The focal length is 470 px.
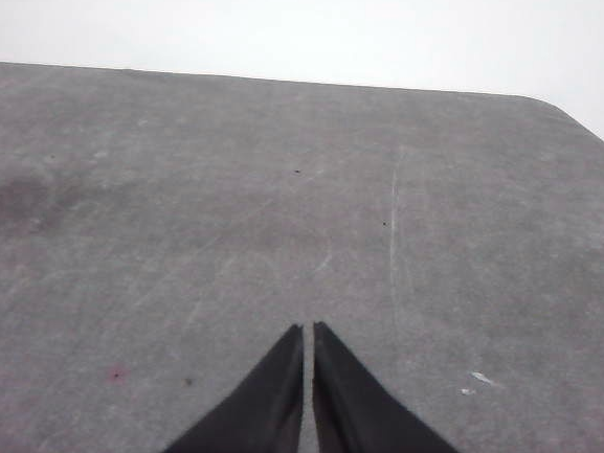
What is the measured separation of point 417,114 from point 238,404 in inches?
23.02

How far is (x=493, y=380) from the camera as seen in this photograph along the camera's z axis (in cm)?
26.0

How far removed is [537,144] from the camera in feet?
1.823

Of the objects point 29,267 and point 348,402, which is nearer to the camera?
point 348,402

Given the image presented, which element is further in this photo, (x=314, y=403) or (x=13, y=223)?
(x=13, y=223)

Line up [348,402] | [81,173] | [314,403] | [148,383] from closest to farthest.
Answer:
[348,402] < [314,403] < [148,383] < [81,173]

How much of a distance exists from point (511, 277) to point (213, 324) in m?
0.211

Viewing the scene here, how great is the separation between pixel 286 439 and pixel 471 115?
617 millimetres

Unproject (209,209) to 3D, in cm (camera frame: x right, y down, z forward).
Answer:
(-7.5, -1.4, 38.7)

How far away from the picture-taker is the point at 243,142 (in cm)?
50.3

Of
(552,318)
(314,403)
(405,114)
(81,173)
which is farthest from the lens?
(405,114)

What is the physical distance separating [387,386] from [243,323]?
90 mm

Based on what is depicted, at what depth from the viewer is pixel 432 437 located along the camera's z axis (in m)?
0.074

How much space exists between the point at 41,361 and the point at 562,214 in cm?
41.2

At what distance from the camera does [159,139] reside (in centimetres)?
49.3

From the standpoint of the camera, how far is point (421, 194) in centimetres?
43.5

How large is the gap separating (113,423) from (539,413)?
0.211 meters

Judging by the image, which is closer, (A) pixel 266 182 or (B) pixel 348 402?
(B) pixel 348 402

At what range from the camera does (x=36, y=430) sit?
21.8cm

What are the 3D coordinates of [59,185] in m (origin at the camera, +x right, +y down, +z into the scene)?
(-0.204, -0.034, 0.402)

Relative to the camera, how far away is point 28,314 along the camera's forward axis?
10.93 inches

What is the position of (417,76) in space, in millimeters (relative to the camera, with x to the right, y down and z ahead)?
(169, -220, 695)

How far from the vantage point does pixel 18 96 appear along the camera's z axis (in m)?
0.567
